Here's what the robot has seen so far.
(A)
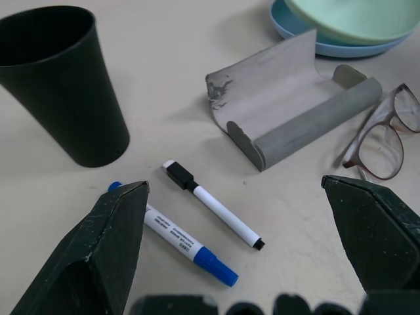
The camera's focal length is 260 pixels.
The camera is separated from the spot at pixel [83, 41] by 15.6 centimeters.
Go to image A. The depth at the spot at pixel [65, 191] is 22.2 centimeters.
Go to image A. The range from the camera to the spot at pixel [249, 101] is 27.4 centimeters.
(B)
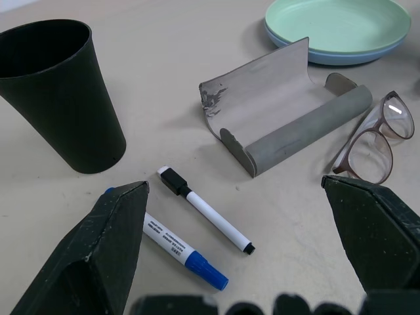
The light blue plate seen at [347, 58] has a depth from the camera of 31.1 centimeters.
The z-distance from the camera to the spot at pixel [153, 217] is 21.2 centimeters.
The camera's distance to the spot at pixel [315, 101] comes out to 28.6 centimeters.
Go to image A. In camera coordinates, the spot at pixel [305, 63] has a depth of 29.4 centimeters.
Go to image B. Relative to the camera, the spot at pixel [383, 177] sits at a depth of 22.6 centimeters.
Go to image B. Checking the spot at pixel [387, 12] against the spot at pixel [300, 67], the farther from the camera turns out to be the spot at pixel [387, 12].
